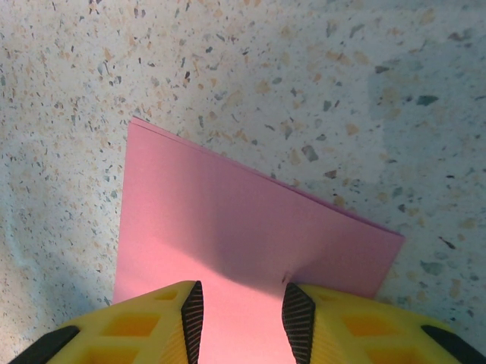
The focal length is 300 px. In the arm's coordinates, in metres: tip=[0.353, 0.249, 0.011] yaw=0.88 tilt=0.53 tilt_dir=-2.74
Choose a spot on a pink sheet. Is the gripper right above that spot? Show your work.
Pink sheet: at (205, 219)
Where the gripper would land: (255, 287)
Offset right in the picture ≈ -0.019 m
Offset up in the picture ≈ 0.021 m
Picture right, in the arm's axes = (cos(yaw), sin(yaw)) = (cos(0.88), sin(0.88)) = (0.637, 0.771)
Picture up, in the arm's axes = (-sin(yaw), cos(yaw)) = (-0.771, 0.637)
Move = offset right * picture right + offset up * picture up = -0.019 * (0.637, 0.771) + 0.021 * (-0.771, 0.637) = (-0.028, -0.001) m
Goal = tip + move = (0.353, 0.249) + (-0.028, -0.001) = (0.325, 0.248) m
Length of the move = sqrt((-0.028)^2 + (-0.001)^2) = 0.028 m
Lined up (within 0.02 m)? 0.028 >= 0.02, so no
